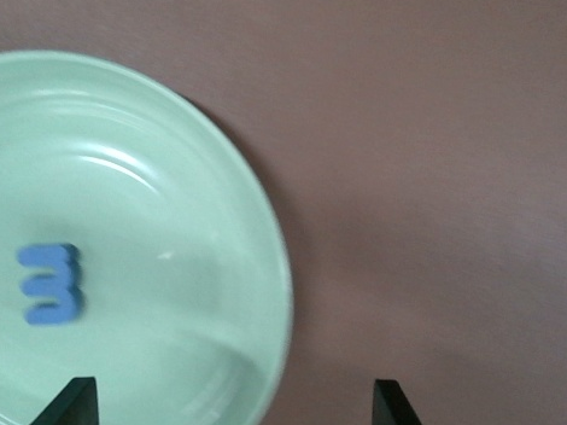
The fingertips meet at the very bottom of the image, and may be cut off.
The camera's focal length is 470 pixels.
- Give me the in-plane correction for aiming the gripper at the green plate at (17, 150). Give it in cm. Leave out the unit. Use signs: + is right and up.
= -10.0, +9.3
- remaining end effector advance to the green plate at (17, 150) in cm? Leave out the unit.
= 5.2
